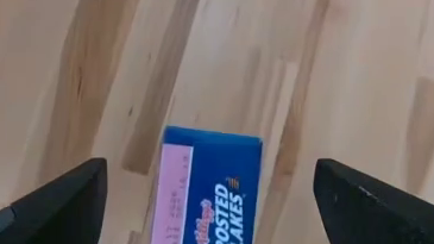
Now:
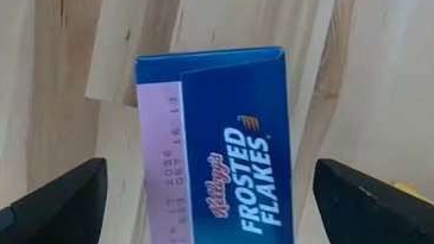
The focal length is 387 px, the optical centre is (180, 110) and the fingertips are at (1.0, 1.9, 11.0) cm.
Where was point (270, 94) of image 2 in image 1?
[249, 166]
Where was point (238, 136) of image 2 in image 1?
[224, 191]
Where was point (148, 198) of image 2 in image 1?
[152, 226]
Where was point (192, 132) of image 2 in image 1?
[193, 183]
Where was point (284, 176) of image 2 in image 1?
[249, 226]
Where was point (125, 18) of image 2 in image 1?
[129, 97]
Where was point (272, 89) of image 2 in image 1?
[251, 163]
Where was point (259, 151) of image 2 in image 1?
[236, 204]
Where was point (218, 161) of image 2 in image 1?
[208, 206]
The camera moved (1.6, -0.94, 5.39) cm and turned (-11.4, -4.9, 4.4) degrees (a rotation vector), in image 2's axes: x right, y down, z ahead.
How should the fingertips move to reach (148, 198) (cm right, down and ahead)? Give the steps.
Match in image 1: (152, 226)
Lens distortion: small
With the camera's turn undone = (152, 226) rotated by (11.4, 4.9, -4.4) degrees = (191, 146)
Disparity in y = 146 - 198 = -52 px
Pixels from centre = 146 - 110 = 36 px
Depth = (focal length × move down - pixels from centre × move ahead) / disparity = (387 × (-0.94) - 36 × 5.39) / (-52) = (-363.78 - 194.04) / (-52) = -557.82 / (-52) = 10.7 cm
Right of the camera = (x - centre x) × depth / focal length = (148 - 180) × 10.7 / 387 = -0.9 cm
Down from the camera = (y - centre y) × depth / focal length = (198 - 110) × 10.7 / 387 = 2.4 cm
From the fingertips = (right, down, depth) - fingertips = (-0.9, 2.4, 10.7) - (1.0, 1.9, 11.0) = (-1.9, 0.5, -0.3) cm
Would closing now pinch that exact spot? yes
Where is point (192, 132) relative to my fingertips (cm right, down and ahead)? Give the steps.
Match in image 1: (193, 183)
Lens distortion: small
With the camera's turn undone = (193, 183) rotated by (11.4, 4.9, -4.4) degrees = (228, 103)
Disparity in x = 228 - 192 = 36 px
Pixels from centre = 228 - 180 = 48 px
Depth = (focal length × move right - pixels from centre × move ahead) / disparity = (387 × 1.6 - 48 × 5.39) / 36 = (619.2 - 258.72) / 36 = 360.48 / 36 = 10.0 cm
Right of the camera = (x - centre x) × depth / focal length = (192 - 180) × 10.0 / 387 = 0.3 cm
Down from the camera = (y - centre y) × depth / focal length = (132 - 110) × 10.0 / 387 = 0.6 cm
From the fingertips = (right, down, depth) - fingertips = (0.3, 0.6, 10.0) - (1.0, 1.9, 11.0) = (-0.7, -1.3, -1.0) cm
Would closing now pinch that exact spot? maybe
